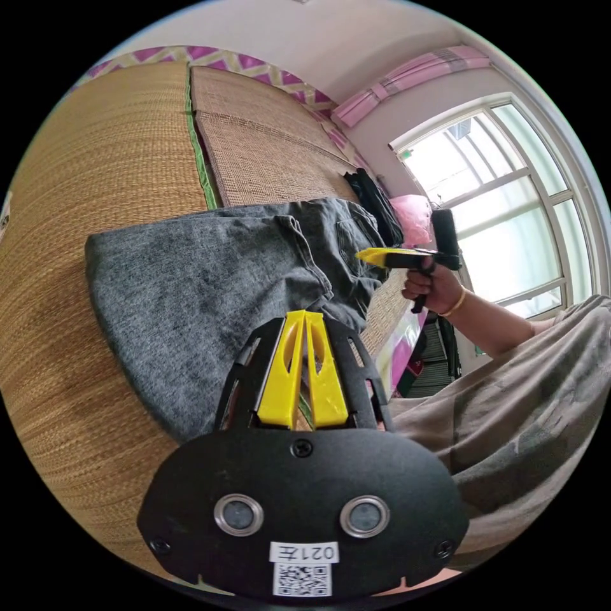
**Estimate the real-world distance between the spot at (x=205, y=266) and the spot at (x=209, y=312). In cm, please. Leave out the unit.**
7.3

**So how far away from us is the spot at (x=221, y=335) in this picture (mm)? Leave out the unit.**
246

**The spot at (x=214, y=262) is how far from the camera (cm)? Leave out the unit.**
26.4

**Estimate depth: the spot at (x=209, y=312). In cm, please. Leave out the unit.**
24.2

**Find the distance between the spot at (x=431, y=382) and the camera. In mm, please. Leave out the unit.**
1642

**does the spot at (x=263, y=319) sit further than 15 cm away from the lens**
yes

